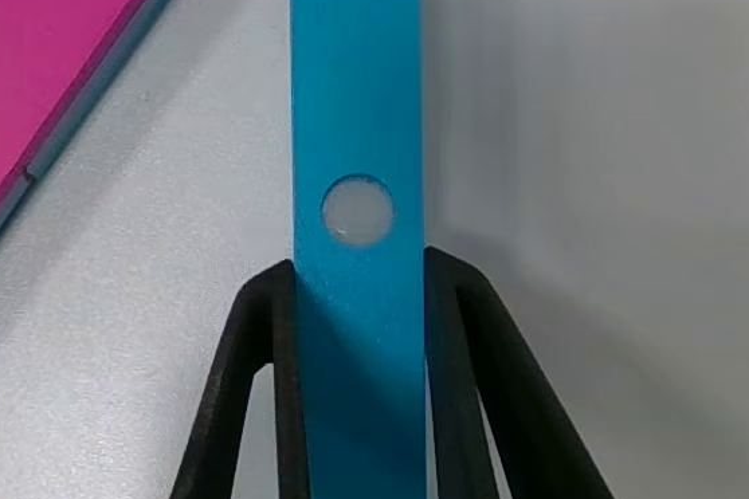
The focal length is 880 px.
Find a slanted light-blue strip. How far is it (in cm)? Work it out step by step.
Position in the image: (356, 98)
Endpoints: (293, 234), (425, 232)
Span in the image = √((425 - 293)² + (234 - 232)²) = 132 px
Physical span ≈ 1.8 cm
Depth = focal length · physical span / span in the image = 880 · 1.8 / 132 = 12.0 cm
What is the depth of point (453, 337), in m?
0.111
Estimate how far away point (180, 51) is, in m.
0.140
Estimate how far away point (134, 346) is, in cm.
14.0
